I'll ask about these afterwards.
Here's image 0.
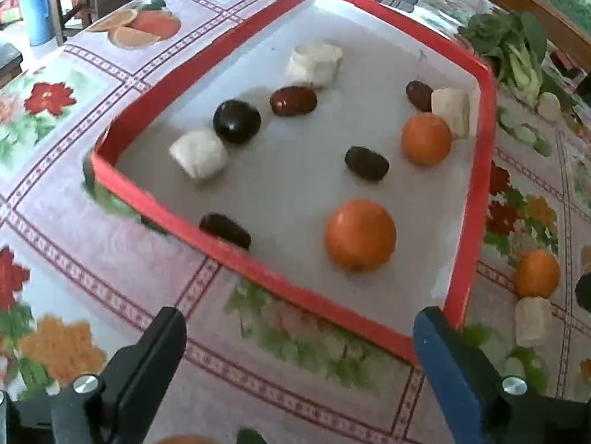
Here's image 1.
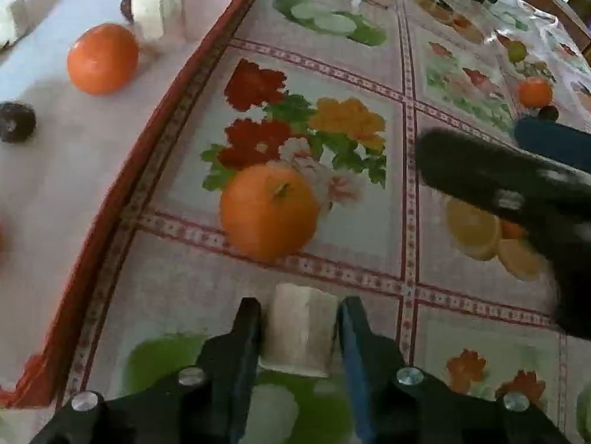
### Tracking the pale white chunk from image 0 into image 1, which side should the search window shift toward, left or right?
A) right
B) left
A) right

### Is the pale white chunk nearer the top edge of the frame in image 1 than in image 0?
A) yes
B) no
B) no

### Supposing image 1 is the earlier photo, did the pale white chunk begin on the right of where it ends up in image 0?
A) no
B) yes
B) yes

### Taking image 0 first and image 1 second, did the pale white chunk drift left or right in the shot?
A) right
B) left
A) right

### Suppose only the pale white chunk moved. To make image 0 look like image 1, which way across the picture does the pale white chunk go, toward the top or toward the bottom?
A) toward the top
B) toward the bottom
B) toward the bottom

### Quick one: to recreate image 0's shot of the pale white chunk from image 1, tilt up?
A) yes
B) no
B) no

